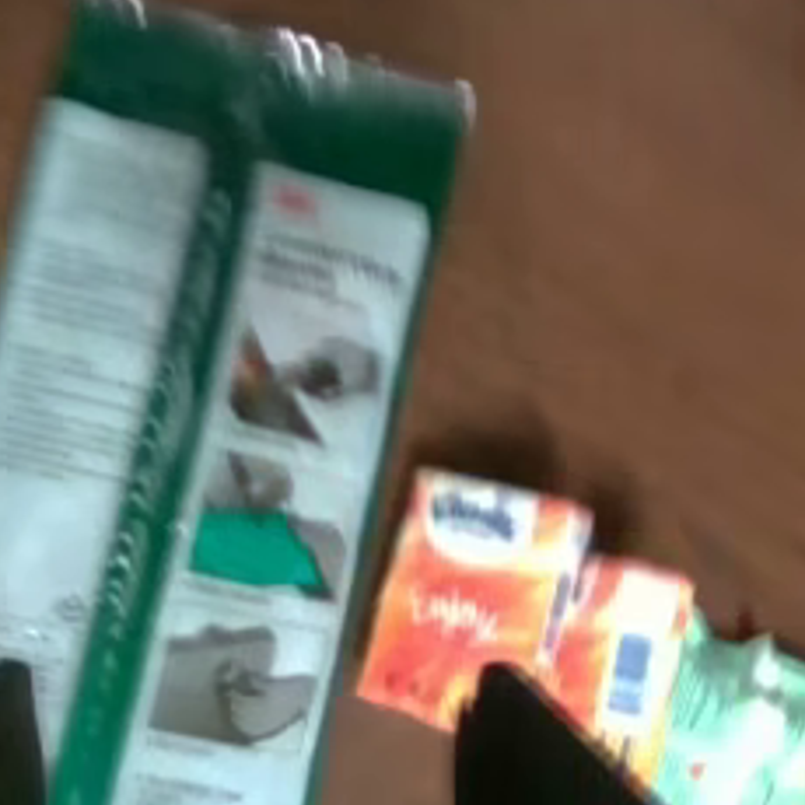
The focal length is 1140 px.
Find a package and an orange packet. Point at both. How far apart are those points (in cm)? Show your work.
Package: at (243, 159), depth ≈ 37.8 cm
Orange packet: at (491, 544), depth ≈ 35.5 cm
Difference in the image plane ≈ 14.6 cm
Depth difference = 37.8 − 35.5 = 2.3 cm
Straight-line distance = √(difference in the image plane² + depth difference²) = √(14.6² + 2.3²) = 14.8 cm
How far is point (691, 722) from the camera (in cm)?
36.6
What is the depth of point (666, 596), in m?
0.341
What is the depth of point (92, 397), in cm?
35.5
